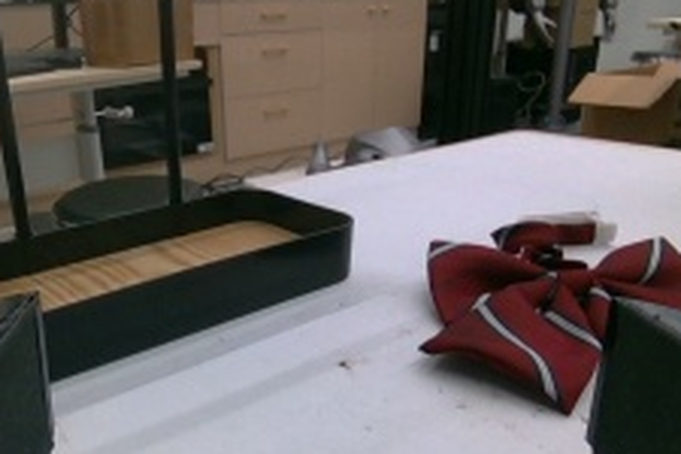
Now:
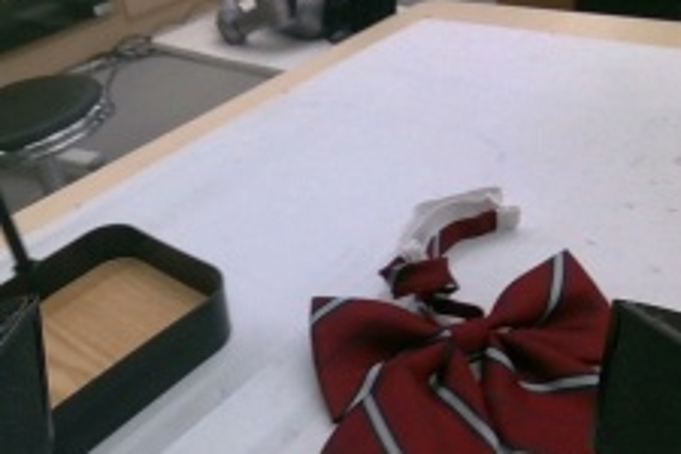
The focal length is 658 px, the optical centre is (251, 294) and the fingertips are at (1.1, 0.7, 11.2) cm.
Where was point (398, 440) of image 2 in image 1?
[512, 331]
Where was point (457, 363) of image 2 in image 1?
[563, 295]
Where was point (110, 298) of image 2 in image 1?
[235, 236]
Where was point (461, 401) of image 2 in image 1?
[566, 320]
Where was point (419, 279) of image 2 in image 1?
[527, 237]
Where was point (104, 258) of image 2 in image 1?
[233, 219]
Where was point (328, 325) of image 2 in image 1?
[444, 260]
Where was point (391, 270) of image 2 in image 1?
[501, 233]
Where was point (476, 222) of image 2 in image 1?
[576, 230]
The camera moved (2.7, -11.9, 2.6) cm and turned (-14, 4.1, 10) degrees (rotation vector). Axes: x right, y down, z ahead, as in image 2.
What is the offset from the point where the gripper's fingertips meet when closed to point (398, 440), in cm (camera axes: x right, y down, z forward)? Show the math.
Match in image 1: (512, 331)
Lens distortion: small
With the camera's turn undone = (512, 331) rotated by (14, -4.1, -10) degrees = (453, 128)
Disparity in y = 128 - 440 = -312 px
Pixels from centre = 128 - 294 = -166 px
Depth = (focal length * move down - pixels from centre * move ahead) / disparity = (658 * (-11.9) - (-166) * 2.6) / (-312) = (-7830.2 - (-431.6)) / (-312) = -7398.6 / (-312) = 23.7 cm
Right of the camera = (x - centre x) * depth / focal length = (398 - 251) * 23.7 / 658 = 5.3 cm
Down from the camera = (y - centre y) * depth / focal length = (440 - 294) * 23.7 / 658 = 5.3 cm
From the fingertips = (right, down, depth) - fingertips = (5.3, 5.3, 23.7) - (1.1, 0.7, 11.2) = (4.2, 4.6, 12.5) cm
Is that point where the fingertips would close? no
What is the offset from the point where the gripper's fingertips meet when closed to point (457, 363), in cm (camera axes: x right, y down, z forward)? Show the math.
Match in image 1: (563, 295)
Lens distortion: small
With the camera's turn undone = (563, 295) rotated by (14, -4.1, -10) degrees = (499, 83)
Disparity in y = 83 - 363 = -280 px
Pixels from centre = 83 - 294 = -211 px
Depth = (focal length * move down - pixels from centre * move ahead) / disparity = (658 * (-11.9) - (-211) * 2.6) / (-280) = (-7830.2 - (-548.6)) / (-280) = -7281.6 / (-280) = 26.0 cm
Right of the camera = (x - centre x) * depth / focal length = (457 - 251) * 26.0 / 658 = 8.1 cm
Down from the camera = (y - centre y) * depth / focal length = (363 - 294) * 26.0 / 658 = 2.7 cm
From the fingertips = (right, down, depth) - fingertips = (8.1, 2.7, 26.0) - (1.1, 0.7, 11.2) = (7.0, 2.0, 14.8) cm
Is that point where the fingertips would close? no
